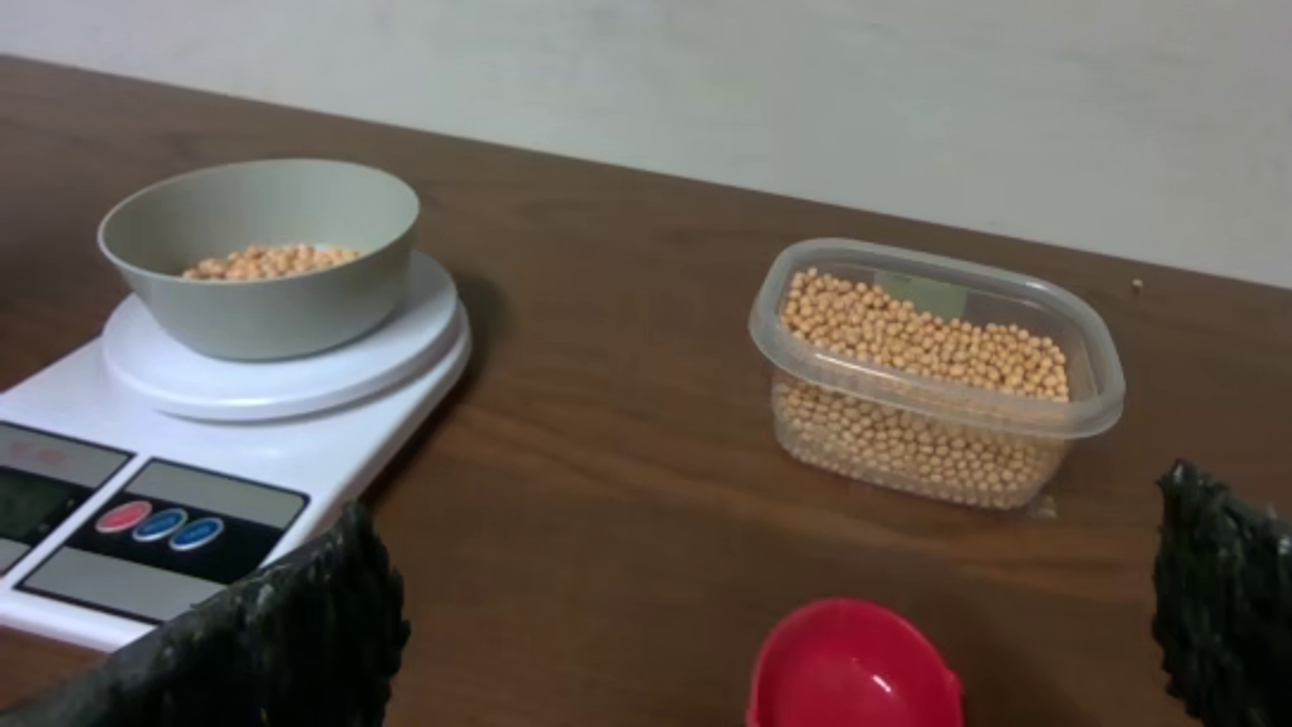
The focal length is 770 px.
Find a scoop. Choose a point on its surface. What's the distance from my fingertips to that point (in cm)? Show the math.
Where the fingertips would meet: pixel (751, 578), depth ≈ 9.5 cm
Scoop: pixel (851, 671), depth ≈ 25.3 cm
Forward = object depth - fingertip depth = 25.3 - 9.5 = 15.8 cm
Right of the fingertips ≈ 3.3 cm
Down from the fingertips ≈ 8.9 cm
Total distance = sqrt(forward^2 + right^2 + down^2) = sqrt(15.8^2 + 3.3^2 + 8.9^2) = 18.4 cm
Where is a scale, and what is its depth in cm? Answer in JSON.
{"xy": [186, 457], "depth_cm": 28.9}
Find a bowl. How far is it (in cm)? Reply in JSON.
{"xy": [319, 203], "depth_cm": 37.9}
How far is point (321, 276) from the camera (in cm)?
29.7
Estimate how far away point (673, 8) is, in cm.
57.1
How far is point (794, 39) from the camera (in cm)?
56.6
